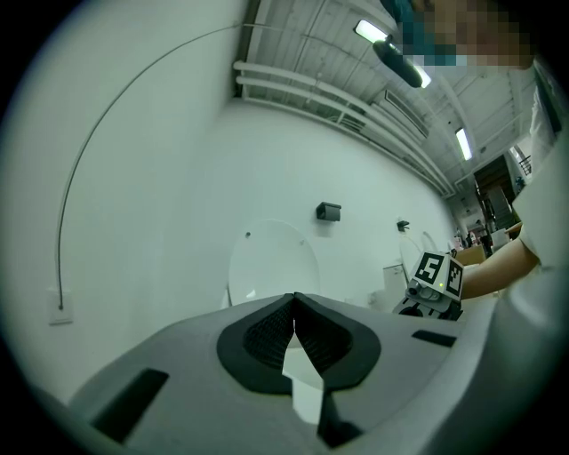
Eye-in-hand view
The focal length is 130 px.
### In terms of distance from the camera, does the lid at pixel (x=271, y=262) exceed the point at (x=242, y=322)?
yes

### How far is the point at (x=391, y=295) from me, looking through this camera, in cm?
around 74.3cm

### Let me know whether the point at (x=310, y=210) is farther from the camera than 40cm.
yes

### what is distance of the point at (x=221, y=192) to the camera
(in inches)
around 34.5in

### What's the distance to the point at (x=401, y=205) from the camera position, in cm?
around 143.0cm

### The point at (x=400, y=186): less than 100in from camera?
yes

